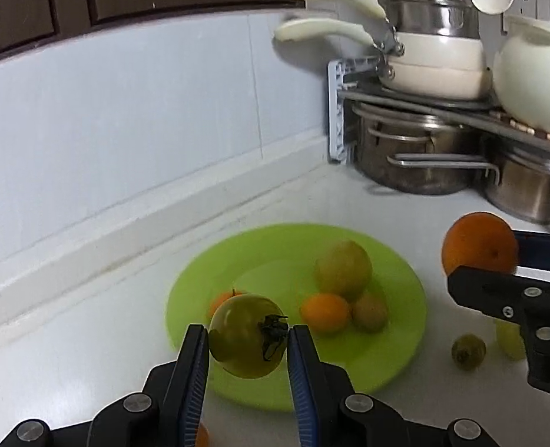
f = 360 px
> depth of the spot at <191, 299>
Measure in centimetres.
Roughly 30.1 centimetres from the viewpoint.
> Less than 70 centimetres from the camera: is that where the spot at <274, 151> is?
Yes.
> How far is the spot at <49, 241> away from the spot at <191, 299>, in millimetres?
About 168 millimetres.
